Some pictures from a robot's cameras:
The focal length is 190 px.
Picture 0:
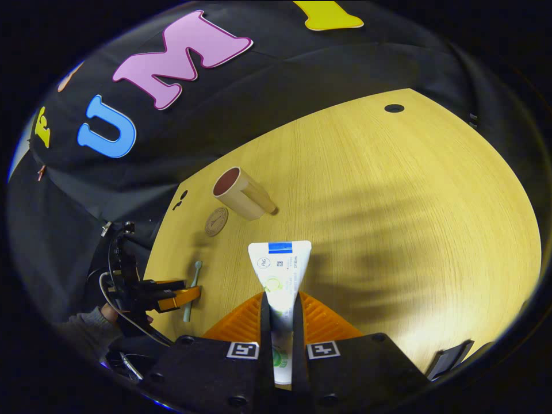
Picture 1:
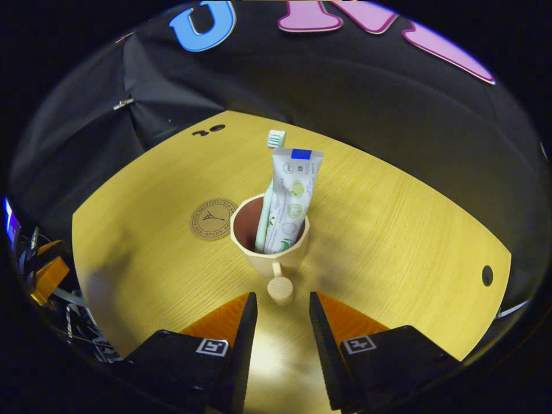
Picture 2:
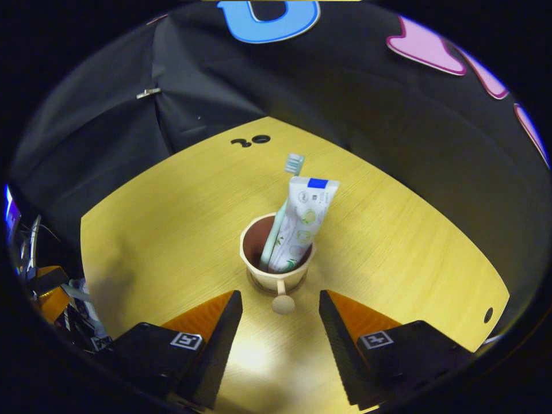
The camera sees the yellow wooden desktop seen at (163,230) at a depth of 0.328 m.
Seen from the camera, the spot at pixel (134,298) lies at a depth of 0.227 m.
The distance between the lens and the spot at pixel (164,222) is 0.341 m.
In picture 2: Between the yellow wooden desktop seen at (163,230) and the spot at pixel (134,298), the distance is 0.173 m.
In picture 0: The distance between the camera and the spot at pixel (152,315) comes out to 0.411 m.
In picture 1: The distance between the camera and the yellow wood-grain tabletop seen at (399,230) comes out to 0.244 m.
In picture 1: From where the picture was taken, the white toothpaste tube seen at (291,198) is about 0.153 m away.
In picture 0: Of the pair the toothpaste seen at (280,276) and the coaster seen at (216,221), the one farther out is the coaster.
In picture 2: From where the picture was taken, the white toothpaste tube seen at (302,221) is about 0.151 m away.
